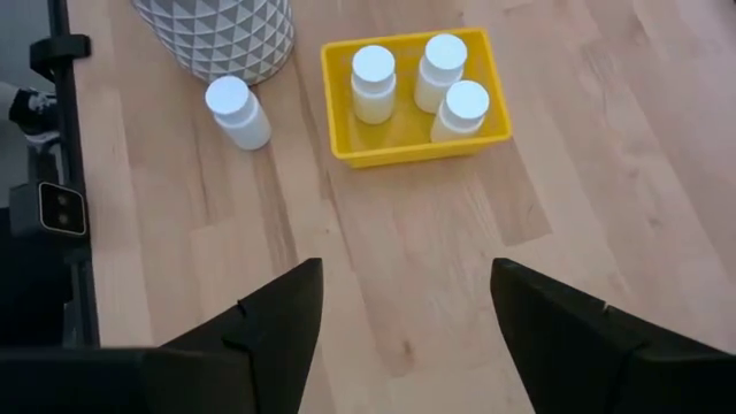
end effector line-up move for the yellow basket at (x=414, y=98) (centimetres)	3.4 right / 2.8 up
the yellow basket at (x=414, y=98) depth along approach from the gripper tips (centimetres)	29.5
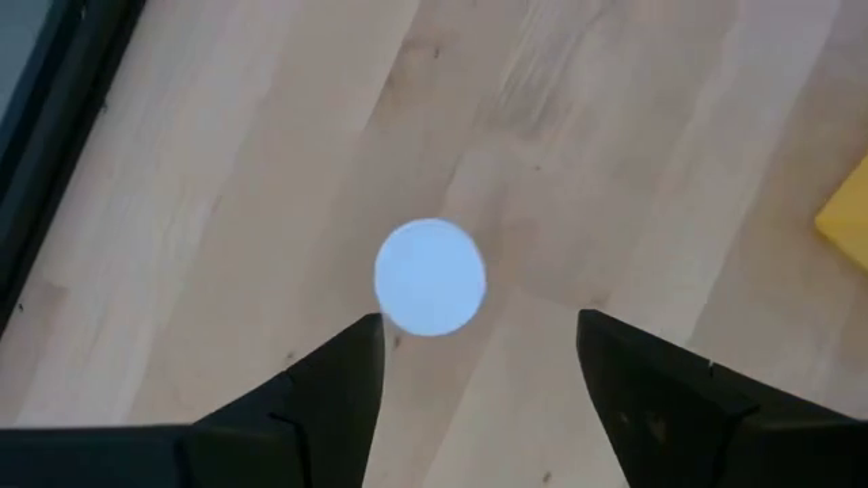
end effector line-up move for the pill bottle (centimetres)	1.2 left / 0.0 up
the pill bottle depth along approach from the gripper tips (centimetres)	2.8
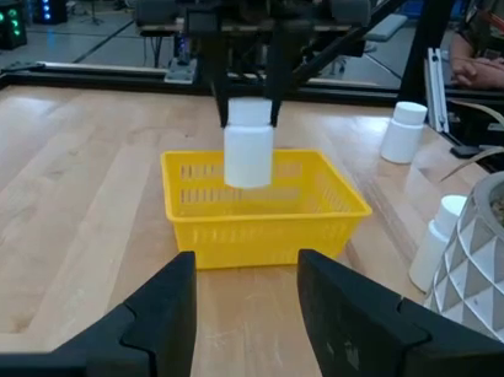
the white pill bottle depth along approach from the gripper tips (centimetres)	21.9
